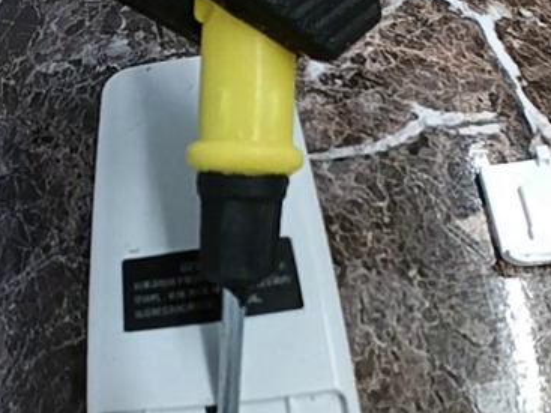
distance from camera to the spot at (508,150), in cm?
The depth is 15.9cm.
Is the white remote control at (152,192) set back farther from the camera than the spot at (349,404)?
Yes.
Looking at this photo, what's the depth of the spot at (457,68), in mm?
The camera is 174mm from the spot at (457,68).
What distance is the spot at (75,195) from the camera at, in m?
Looks like 0.168m.
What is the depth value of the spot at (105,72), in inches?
Estimated at 7.5in.
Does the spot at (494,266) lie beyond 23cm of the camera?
No.
